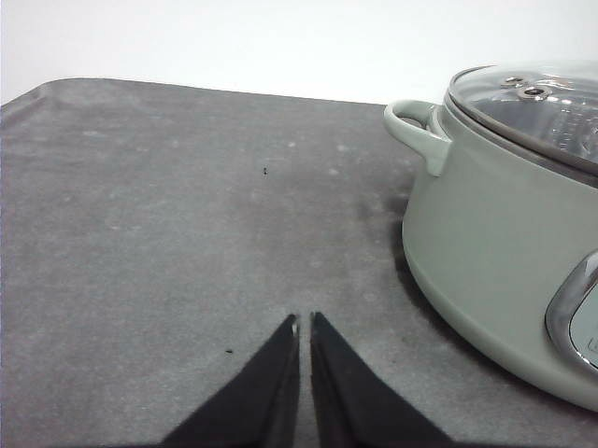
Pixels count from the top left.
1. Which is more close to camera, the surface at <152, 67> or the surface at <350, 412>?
the surface at <350, 412>
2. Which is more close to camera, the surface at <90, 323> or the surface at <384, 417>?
the surface at <384, 417>
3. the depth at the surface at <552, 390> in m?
approx. 0.234 m
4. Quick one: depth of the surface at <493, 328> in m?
approx. 0.240 m
